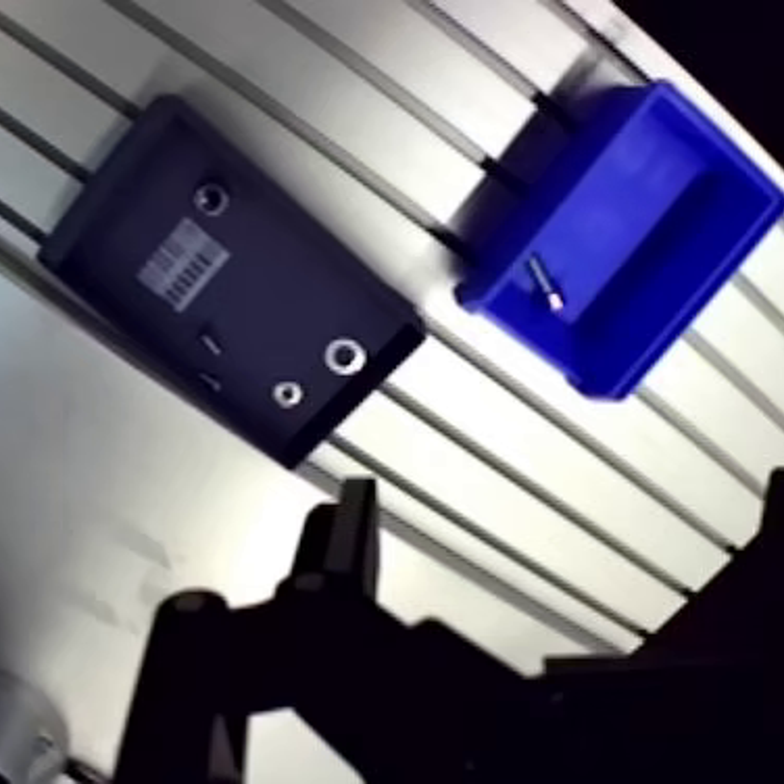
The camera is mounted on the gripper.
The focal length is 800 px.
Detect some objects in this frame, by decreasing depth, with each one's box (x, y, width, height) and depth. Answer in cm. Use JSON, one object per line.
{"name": "silver metal ring", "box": [273, 382, 31, 27], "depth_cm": 50.1}
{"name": "silver metal ring", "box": [323, 338, 44, 37], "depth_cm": 49.4}
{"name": "black plastic tray", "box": [40, 96, 383, 371], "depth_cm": 48.0}
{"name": "silver metal ring", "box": [192, 181, 39, 36], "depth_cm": 44.5}

